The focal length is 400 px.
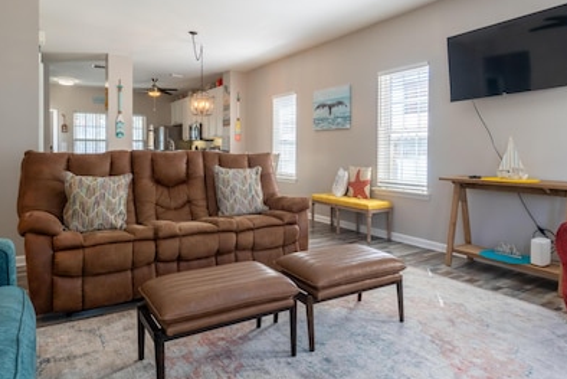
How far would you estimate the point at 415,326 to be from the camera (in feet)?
8.11

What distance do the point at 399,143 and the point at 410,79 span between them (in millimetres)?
754

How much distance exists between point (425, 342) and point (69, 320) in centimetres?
220

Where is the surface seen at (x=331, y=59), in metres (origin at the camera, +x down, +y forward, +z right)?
(-1.91, 5.62, 0.72)

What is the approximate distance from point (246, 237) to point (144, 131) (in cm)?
882

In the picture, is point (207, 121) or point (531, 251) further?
point (207, 121)

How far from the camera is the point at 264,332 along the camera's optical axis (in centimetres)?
245

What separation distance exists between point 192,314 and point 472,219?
314cm

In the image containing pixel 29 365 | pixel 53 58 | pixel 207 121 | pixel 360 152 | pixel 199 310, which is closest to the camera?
pixel 29 365

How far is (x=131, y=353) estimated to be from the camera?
224cm

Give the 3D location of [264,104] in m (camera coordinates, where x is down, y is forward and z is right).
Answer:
(-1.63, 7.45, -0.35)

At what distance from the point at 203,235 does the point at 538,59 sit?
305 cm

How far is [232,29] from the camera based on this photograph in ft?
17.1

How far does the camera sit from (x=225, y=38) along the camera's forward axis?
5618mm

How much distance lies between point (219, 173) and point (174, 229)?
81cm

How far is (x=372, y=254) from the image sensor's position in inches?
98.0

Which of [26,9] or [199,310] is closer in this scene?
[199,310]

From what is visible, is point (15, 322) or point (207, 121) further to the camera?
point (207, 121)

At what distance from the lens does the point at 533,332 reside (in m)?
2.35

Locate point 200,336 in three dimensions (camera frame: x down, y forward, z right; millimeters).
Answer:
(845, 2428, -470)

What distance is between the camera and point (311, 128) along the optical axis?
6.18 metres

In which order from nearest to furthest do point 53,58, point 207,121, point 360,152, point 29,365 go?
point 29,365 < point 360,152 < point 53,58 < point 207,121

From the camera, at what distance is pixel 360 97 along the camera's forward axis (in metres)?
5.14
